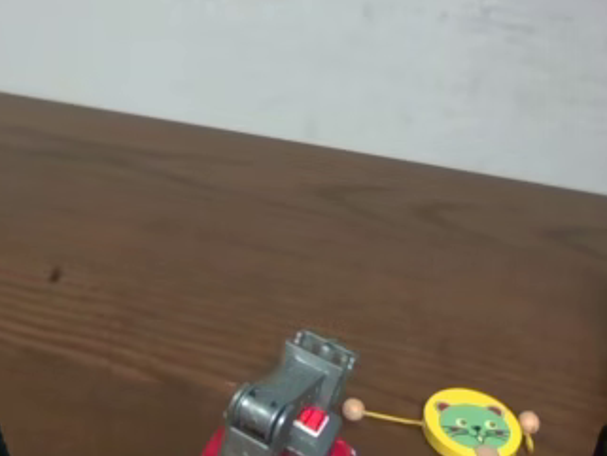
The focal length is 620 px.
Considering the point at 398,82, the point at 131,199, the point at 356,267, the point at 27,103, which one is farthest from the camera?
the point at 27,103

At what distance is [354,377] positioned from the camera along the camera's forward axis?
0.35 metres

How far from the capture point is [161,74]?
607 mm

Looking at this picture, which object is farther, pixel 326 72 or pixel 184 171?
pixel 326 72

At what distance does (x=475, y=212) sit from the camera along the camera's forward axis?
0.54 metres

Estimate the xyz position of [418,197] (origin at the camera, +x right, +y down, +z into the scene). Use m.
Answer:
(0.102, -0.027, 0.550)

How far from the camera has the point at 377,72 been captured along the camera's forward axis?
57.7cm

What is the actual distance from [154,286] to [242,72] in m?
0.28

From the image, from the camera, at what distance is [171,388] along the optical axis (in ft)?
1.06

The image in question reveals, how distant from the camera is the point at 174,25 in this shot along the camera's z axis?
581 millimetres

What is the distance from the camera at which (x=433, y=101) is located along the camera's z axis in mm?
584

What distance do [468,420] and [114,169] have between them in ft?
1.17

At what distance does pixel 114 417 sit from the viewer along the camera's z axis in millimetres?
302

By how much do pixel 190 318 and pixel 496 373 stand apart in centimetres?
18.6

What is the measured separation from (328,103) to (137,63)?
0.19 meters

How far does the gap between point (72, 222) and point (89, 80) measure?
23.3 cm

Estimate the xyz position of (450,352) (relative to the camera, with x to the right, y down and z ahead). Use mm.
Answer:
(90, 77, 377)

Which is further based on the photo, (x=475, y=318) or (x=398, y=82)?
(x=398, y=82)

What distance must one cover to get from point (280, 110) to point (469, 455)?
0.40 meters

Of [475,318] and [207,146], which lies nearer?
[475,318]

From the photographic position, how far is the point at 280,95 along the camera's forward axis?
0.60 meters

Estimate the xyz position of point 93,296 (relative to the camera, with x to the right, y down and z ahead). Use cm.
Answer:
(-13.1, 4.3, 38.0)

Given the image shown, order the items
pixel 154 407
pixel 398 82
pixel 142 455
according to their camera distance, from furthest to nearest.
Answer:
pixel 398 82
pixel 154 407
pixel 142 455
